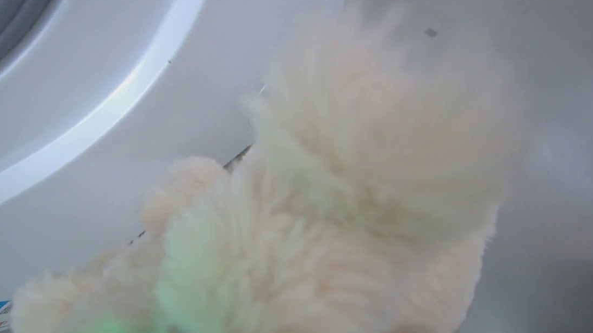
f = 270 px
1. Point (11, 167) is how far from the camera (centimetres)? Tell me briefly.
Looks like 19.0 centimeters.
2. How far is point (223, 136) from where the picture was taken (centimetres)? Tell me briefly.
It's roughly 31.8 centimeters from the lens.
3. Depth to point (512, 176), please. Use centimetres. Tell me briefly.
About 43.1 centimeters.
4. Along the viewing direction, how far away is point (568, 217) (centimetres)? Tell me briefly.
Somewhere near 40.3 centimeters.
